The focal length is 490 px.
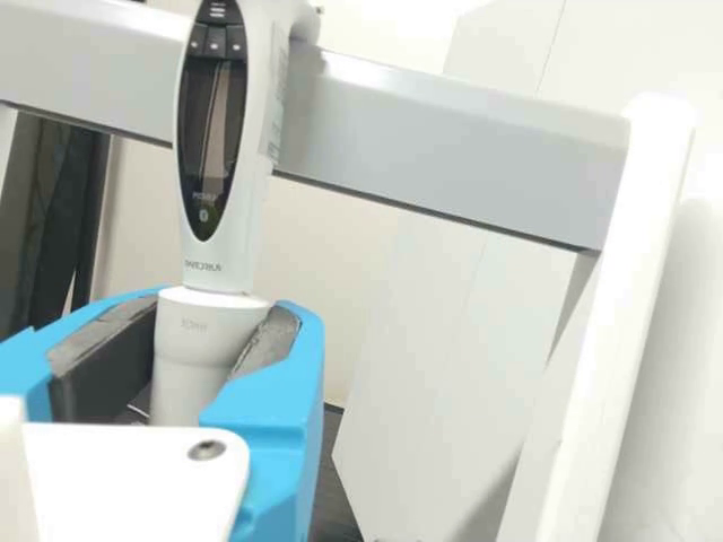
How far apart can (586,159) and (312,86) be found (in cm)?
10.4

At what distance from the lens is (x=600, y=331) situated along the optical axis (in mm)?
172

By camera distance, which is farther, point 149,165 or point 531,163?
point 149,165

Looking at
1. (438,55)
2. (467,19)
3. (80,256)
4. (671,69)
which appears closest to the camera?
(671,69)

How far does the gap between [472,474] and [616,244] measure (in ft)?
0.59

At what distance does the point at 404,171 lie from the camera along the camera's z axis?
0.18 meters

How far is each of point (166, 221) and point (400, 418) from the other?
838 mm

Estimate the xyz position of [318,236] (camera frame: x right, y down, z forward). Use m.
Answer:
(-0.094, -0.067, 0.958)

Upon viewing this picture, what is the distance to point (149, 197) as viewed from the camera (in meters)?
1.06

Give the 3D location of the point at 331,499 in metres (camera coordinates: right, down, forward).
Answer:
(-0.035, 0.234, 0.504)

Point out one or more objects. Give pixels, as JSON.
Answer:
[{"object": "pipette", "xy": [211, 124]}]

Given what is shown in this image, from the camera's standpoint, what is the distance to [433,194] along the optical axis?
0.18m

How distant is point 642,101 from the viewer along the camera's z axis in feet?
0.59

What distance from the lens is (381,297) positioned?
474mm

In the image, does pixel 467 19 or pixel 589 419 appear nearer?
pixel 589 419

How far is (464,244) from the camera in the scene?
0.35 metres

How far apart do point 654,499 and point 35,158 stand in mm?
1206

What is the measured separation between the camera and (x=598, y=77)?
261mm
